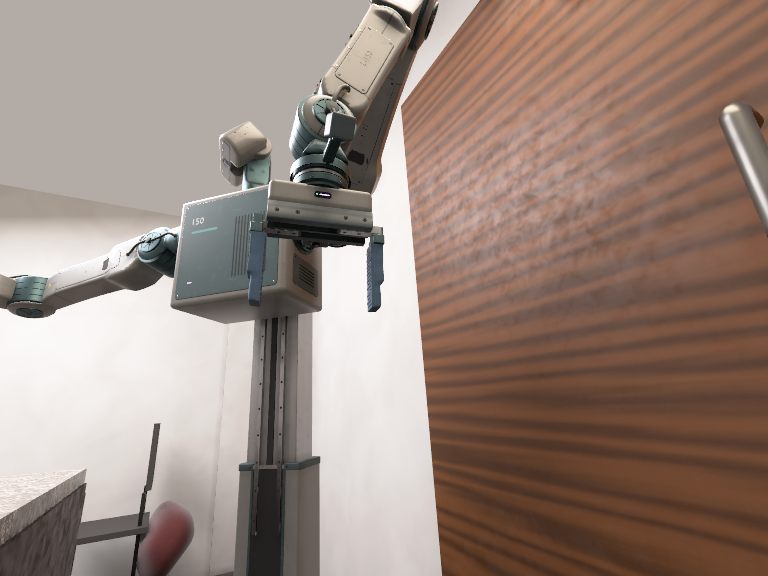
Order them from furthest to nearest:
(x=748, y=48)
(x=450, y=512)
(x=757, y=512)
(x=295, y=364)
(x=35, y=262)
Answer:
(x=35, y=262) > (x=450, y=512) > (x=295, y=364) > (x=748, y=48) > (x=757, y=512)

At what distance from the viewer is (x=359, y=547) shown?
166.5 cm

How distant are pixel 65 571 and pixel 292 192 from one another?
192.8cm

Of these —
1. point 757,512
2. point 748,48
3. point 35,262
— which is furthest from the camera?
point 35,262

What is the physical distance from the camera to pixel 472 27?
119.4 cm

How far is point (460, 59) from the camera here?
123.2 cm

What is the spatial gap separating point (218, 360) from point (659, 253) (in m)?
3.025

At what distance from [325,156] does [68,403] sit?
3.040 metres

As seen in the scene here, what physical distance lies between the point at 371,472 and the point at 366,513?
0.606ft

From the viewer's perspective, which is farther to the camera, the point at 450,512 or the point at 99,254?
the point at 99,254

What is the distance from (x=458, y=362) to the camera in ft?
3.534

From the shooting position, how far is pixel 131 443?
2.545 meters

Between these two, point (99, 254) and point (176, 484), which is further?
point (99, 254)

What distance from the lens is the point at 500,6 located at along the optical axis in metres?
1.087

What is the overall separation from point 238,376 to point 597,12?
3045 millimetres

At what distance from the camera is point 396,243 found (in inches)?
65.88

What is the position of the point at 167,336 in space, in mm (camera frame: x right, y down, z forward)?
(-1680, 376, 2845)

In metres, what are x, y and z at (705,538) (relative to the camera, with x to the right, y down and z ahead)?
(0.487, 0.380, 0.556)

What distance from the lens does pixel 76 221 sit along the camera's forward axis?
9.116ft

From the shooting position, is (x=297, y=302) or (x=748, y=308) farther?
(x=297, y=302)

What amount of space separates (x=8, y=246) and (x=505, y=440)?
339.4cm

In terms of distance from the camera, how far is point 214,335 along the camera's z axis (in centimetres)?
301.2

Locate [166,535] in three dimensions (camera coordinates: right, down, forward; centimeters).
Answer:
(-118.7, 135.0, 200.0)
